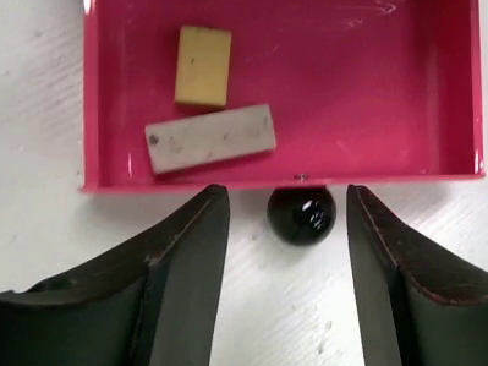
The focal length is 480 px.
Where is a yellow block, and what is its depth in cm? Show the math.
Position in the image: (203, 66)
Edges: (199, 105), (206, 28)
Size in the image = sqrt((206 - 199)^2 + (105 - 28)^2) = 77 px
True size: about 3.4 cm
Distance from the camera = focal length * true size / size in the image = 480 * 3.4 / 77 = 21.2 cm
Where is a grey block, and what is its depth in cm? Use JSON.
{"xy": [210, 138], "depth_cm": 20.5}
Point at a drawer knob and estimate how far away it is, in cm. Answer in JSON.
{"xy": [302, 214], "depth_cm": 20.2}
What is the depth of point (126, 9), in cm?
21.0
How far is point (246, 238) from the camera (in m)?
0.22
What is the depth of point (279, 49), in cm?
23.3
